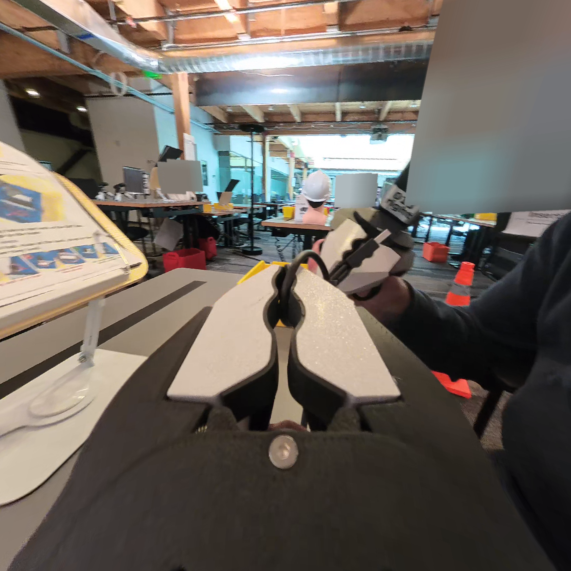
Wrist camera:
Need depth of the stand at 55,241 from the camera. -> 324 millimeters.
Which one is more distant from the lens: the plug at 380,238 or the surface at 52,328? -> The surface at 52,328.
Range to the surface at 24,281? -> 265 millimeters.
